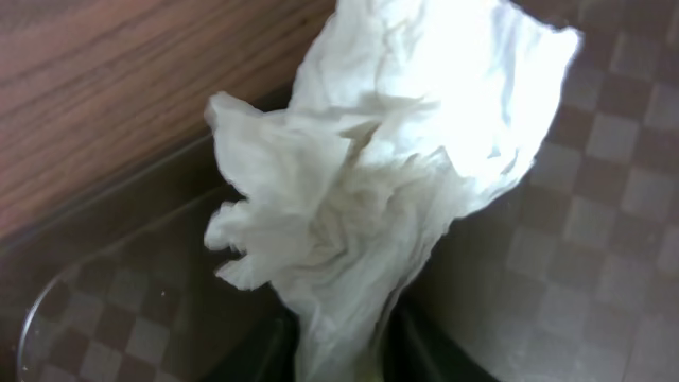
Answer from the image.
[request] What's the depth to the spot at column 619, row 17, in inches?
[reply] 4.0 inches
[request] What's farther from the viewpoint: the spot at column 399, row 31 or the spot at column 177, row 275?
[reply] the spot at column 177, row 275
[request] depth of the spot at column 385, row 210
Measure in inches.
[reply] 3.4 inches
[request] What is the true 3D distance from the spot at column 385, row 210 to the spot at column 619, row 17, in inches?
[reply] 3.7 inches
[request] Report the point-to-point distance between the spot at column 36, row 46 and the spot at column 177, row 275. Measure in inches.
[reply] 4.0 inches
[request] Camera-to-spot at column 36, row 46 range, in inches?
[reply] 5.0 inches
